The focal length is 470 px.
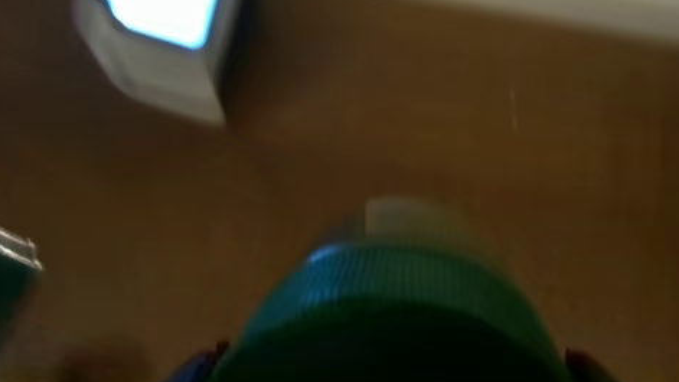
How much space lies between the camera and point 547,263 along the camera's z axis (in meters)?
0.330

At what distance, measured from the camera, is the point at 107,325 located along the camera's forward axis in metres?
0.339

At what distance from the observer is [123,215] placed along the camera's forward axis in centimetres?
35.3

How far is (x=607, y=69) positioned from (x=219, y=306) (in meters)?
0.348

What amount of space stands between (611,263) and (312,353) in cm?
33.4

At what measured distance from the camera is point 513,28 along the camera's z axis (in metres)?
0.367

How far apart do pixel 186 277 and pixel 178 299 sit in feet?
0.052

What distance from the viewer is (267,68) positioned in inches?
14.55

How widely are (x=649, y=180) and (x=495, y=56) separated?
0.153 meters

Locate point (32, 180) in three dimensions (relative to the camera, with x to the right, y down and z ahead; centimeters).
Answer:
(-22.3, -0.7, 36.2)

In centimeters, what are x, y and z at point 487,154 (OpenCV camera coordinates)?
(11.3, -2.7, 34.8)

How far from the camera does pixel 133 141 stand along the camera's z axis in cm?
36.4

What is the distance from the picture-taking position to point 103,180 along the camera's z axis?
35.9cm

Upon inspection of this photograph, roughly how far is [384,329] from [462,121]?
0.311 meters

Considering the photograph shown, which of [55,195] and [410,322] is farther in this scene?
[55,195]

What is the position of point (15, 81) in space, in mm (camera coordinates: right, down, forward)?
(-243, -82, 378)

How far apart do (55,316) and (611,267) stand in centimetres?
40.1

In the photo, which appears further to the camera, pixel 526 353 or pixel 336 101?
pixel 336 101

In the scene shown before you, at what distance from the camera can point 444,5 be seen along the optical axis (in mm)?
373

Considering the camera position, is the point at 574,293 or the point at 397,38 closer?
the point at 574,293

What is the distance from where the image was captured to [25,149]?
14.45 inches
